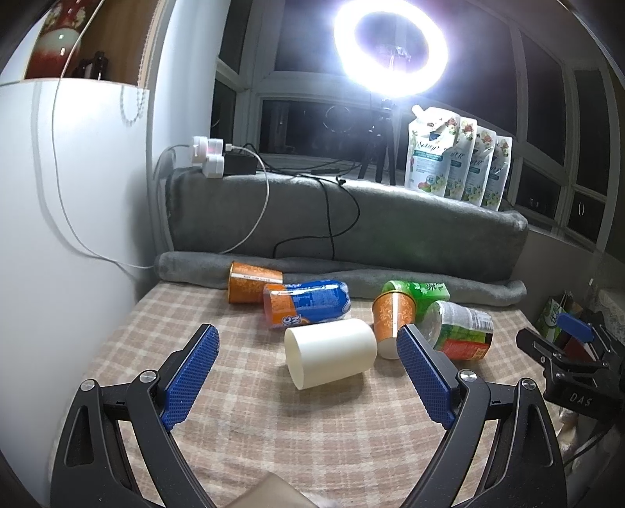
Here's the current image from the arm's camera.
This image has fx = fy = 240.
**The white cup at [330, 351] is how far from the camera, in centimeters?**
24 centimeters

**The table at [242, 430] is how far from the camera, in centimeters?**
19 centimeters

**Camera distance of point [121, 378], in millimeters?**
208 millimeters

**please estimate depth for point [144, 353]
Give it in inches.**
10 inches

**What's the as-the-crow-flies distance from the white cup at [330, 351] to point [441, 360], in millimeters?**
173 millimeters

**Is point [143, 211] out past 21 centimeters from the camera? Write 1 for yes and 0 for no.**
1

